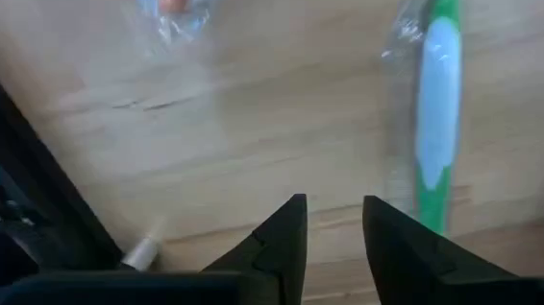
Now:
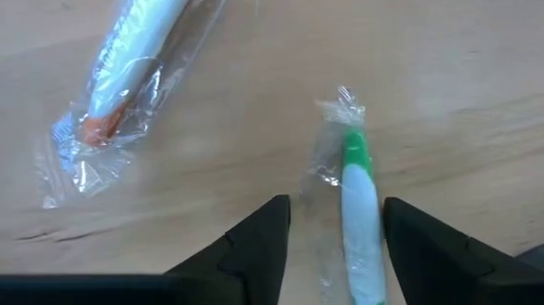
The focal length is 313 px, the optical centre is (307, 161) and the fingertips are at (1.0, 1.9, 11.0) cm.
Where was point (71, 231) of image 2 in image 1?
[156, 100]
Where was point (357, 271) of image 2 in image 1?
[427, 138]
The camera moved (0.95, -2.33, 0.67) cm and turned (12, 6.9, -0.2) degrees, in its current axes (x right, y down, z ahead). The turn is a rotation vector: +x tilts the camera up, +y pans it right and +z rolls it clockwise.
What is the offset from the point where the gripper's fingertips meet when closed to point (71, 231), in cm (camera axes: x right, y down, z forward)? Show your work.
Same point in image 1: (156, 100)
Lens distortion: small
Without the rotation = (156, 100) rotated by (-12, -6.9, 0.2) degrees = (110, 164)
Parallax in y = 164 - 231 = -67 px
Pixels from centre = 164 - 161 = 3 px
Depth = (focal length · move down - pixels from centre · move ahead) / parallax = (313 · (-2.33) - 3 · 0.67) / (-67) = (-729.29 - 2.01) / (-67) = -731.3 / (-67) = 10.9 cm
Right of the camera = (x - centre x) · depth / focal length = (71 - 307) · 10.9 / 313 = -8.2 cm
Down from the camera = (y - centre y) · depth / focal length = (231 - 161) · 10.9 / 313 = 2.4 cm
From the fingertips = (right, down, depth) - fingertips = (-8.2, 2.4, 10.9) - (1.0, 1.9, 11.0) = (-9.2, 0.5, -0.1) cm
Is that point where the fingertips would close? no
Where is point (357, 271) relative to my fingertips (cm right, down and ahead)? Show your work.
Same point in image 1: (427, 138)
Lens distortion: small
Without the rotation = (427, 138) rotated by (-12, -6.9, 0.2) degrees = (386, 204)
Parallax in y = 204 - 271 = -67 px
Pixels from centre = 204 - 161 = 43 px
Depth = (focal length · move down - pixels from centre · move ahead) / parallax = (313 · (-2.33) - 43 · 0.67) / (-67) = (-729.29 - 28.81) / (-67) = -758.1 / (-67) = 11.3 cm
Right of the camera = (x - centre x) · depth / focal length = (357 - 307) · 11.3 / 313 = 1.8 cm
Down from the camera = (y - centre y) · depth / focal length = (271 - 161) · 11.3 / 313 = 4.0 cm
From the fingertips = (right, down, depth) - fingertips = (1.8, 4.0, 11.3) - (1.0, 1.9, 11.0) = (0.8, 2.1, 0.3) cm
Is that point where the fingertips would close? no
